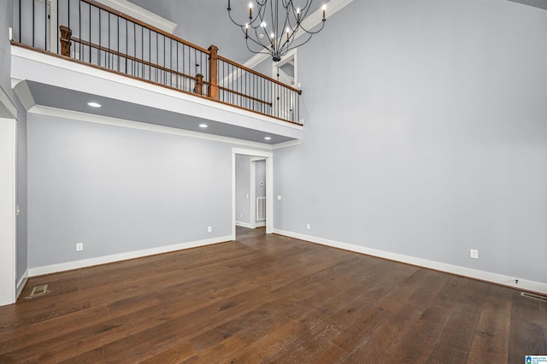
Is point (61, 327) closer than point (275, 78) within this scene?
Yes

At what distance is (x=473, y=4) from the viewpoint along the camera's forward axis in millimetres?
3316

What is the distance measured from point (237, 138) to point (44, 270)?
160 inches

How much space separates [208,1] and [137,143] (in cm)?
340

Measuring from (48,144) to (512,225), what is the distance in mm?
6646

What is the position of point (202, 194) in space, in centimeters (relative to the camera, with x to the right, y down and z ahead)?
(-158, 27, 510)

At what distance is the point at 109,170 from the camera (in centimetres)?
397

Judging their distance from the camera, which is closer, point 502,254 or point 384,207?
point 502,254

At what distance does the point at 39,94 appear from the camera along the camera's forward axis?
9.76 ft

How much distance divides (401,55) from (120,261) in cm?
607

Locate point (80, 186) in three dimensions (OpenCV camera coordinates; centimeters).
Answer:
(-309, 8, 370)

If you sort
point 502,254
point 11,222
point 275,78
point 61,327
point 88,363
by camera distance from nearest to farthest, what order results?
point 88,363 → point 61,327 → point 11,222 → point 502,254 → point 275,78

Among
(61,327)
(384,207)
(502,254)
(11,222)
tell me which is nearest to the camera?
(61,327)

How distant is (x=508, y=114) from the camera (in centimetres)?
308

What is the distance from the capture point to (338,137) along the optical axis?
4.93 m

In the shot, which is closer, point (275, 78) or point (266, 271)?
point (266, 271)

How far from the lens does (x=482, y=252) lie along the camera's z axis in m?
3.25

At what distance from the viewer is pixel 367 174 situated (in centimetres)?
444

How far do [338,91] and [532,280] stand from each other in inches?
166

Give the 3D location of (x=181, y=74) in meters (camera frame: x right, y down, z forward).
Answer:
(-1.71, -1.99, 4.29)

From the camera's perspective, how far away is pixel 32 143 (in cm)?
336

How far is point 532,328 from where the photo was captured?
2.16 m

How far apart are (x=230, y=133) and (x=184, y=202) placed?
5.74ft
